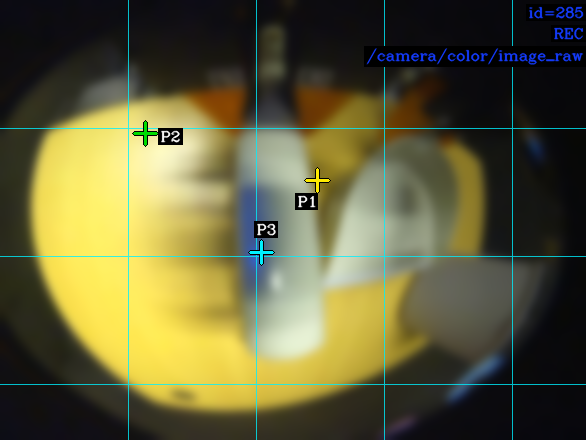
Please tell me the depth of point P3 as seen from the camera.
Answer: 80 millimeters
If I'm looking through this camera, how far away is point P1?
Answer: 195 millimeters
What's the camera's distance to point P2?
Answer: 138 millimeters
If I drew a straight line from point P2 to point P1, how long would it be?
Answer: 191 millimeters
